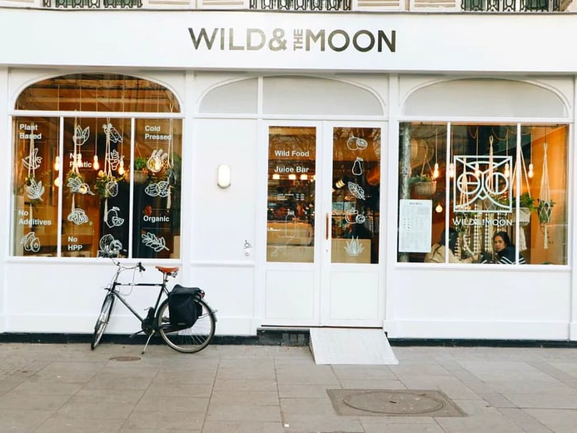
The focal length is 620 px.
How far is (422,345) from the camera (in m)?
8.76

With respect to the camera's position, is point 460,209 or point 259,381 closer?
point 259,381

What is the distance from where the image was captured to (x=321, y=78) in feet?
29.0

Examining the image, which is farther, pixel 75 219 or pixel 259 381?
pixel 75 219

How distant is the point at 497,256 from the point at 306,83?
3.70 meters

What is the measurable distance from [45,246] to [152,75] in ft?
9.40

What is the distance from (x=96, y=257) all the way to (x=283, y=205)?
2.76 meters

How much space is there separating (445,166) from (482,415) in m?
4.09

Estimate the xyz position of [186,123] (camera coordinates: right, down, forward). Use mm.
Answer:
(-1446, -1311, 8759)

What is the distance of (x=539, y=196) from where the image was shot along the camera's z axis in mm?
8982

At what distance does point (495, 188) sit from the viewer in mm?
8967

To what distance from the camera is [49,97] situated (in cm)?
888

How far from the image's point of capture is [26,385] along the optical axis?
664 centimetres

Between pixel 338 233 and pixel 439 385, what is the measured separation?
9.01 ft

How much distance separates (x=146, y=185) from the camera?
29.1 ft

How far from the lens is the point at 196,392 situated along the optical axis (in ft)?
21.3

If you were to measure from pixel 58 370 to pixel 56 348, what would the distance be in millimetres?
1200

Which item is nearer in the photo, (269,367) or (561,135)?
(269,367)

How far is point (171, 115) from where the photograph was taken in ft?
28.9

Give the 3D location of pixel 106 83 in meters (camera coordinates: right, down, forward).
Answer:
(-2.60, -1.90, 8.87)

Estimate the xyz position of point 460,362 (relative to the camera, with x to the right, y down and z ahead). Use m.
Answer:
(2.19, 1.87, 7.92)
